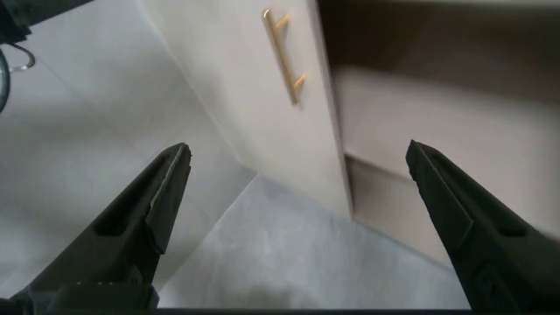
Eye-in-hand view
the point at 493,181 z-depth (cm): 43.1
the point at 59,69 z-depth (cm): 51.2
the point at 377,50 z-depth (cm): 66.3
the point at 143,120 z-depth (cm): 66.8
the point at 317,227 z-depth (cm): 89.8
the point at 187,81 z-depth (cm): 71.4
